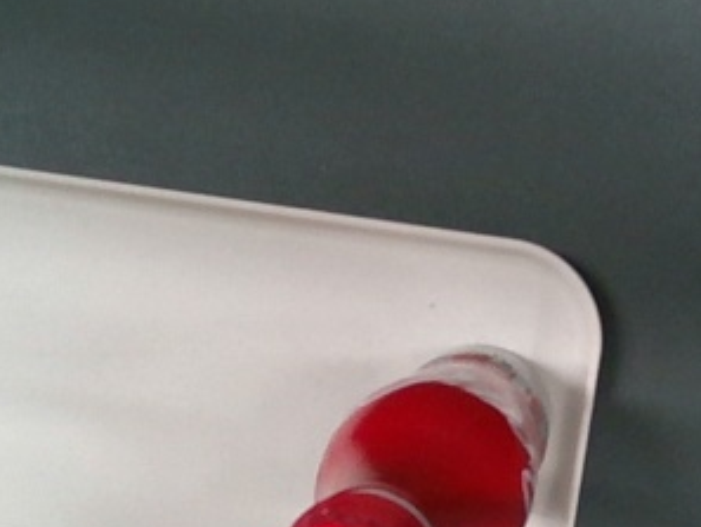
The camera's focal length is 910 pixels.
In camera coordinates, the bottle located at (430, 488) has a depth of 0.195 metres.
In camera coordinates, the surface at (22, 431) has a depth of 0.357 metres.
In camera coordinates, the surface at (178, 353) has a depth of 0.345 metres.
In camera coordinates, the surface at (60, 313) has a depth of 0.355 metres.
